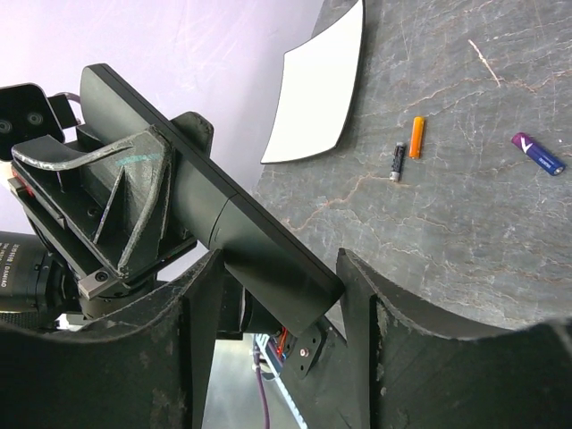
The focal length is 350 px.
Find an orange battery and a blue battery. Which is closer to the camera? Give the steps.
Orange battery: pixel (420, 121), depth: about 35.7 cm
Blue battery: pixel (523, 140), depth: about 26.4 cm
Comparison: 26.4 < 35.7
Closer to the camera: blue battery
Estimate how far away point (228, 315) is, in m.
0.408
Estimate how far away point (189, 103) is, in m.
0.636
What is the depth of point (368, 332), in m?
0.100
